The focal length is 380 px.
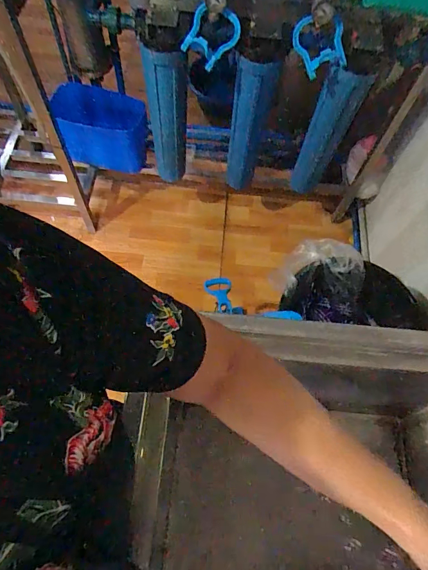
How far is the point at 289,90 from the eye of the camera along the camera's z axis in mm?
1145

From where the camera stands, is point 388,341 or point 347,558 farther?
point 347,558

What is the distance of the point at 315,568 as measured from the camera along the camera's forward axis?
0.708m

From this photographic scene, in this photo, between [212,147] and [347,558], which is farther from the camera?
[212,147]

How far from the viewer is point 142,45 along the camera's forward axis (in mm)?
927

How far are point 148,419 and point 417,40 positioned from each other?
1173 mm

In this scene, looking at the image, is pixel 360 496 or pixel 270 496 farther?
pixel 270 496

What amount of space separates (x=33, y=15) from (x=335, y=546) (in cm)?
264.2

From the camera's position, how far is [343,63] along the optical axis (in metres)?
0.937

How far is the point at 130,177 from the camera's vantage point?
63.13 inches

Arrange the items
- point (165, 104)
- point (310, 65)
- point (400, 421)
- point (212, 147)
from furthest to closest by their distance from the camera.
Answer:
point (212, 147) → point (165, 104) → point (310, 65) → point (400, 421)

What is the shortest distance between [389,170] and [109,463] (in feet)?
4.541

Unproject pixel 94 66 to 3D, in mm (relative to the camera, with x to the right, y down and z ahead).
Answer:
(-374, -683, 1188)

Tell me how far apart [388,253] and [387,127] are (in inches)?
16.83

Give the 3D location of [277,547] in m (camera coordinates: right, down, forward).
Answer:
(0.122, 0.507, 0.732)

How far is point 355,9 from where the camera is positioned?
897mm

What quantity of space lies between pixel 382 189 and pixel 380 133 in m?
0.211

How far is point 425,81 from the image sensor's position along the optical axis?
1.086 meters

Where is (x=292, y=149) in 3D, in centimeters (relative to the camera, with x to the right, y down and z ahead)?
(29.7, -51.8, 144.8)

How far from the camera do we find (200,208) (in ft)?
5.369

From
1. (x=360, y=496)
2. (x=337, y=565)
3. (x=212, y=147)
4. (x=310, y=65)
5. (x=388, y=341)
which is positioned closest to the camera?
(x=360, y=496)

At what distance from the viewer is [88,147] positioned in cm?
139.2

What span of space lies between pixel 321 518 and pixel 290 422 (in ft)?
1.835
